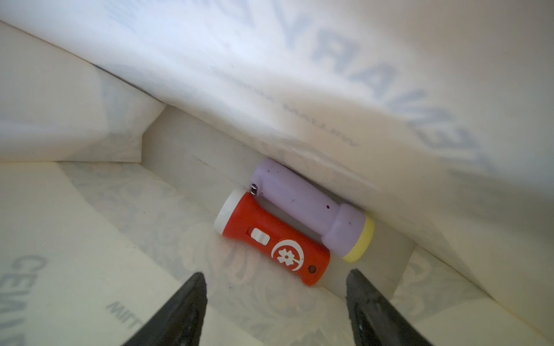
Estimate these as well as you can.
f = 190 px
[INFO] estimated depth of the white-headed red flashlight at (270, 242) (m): 0.185
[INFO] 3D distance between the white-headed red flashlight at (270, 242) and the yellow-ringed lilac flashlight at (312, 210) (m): 0.048
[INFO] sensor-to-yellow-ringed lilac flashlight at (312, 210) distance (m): 0.179
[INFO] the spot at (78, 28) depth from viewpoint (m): 0.110
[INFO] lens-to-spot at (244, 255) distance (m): 0.196
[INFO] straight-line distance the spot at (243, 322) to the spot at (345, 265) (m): 0.110
